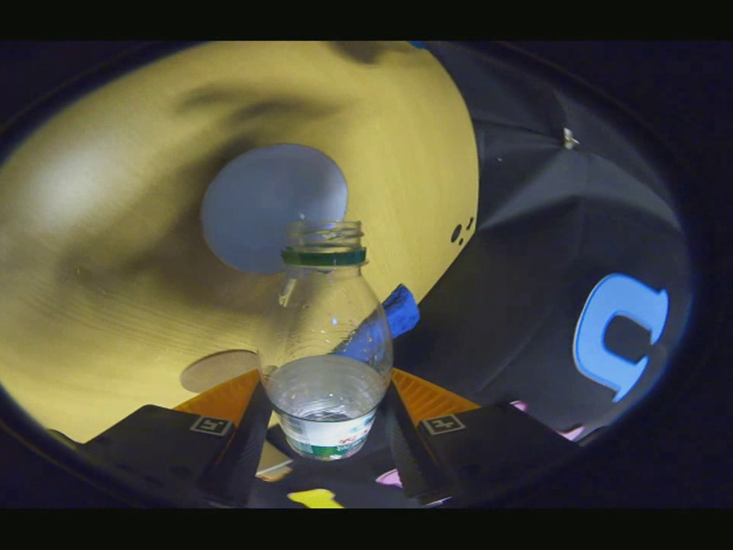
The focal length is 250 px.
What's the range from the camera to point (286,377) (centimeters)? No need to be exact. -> The camera is 9 cm from point (286,377).
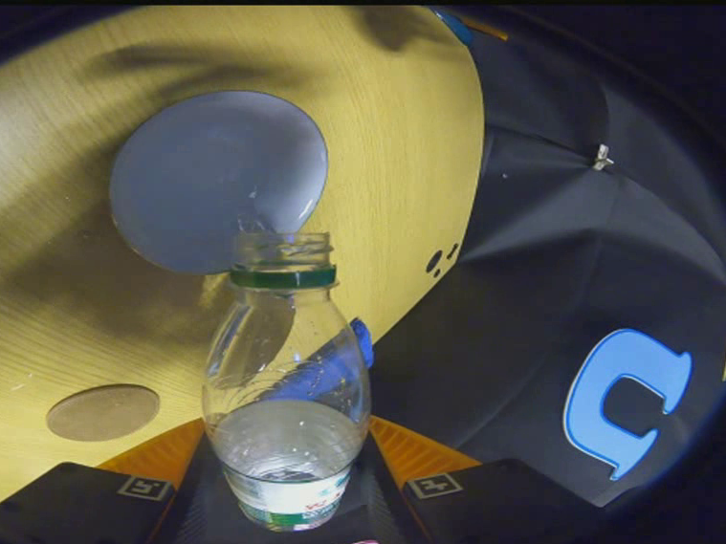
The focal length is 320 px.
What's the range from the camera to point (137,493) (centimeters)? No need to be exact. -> The camera is 5 cm from point (137,493).
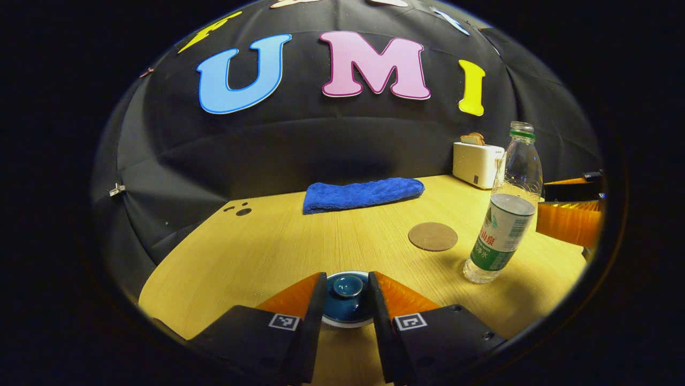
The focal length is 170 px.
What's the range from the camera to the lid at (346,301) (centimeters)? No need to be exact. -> The camera is 11 cm from the lid at (346,301).
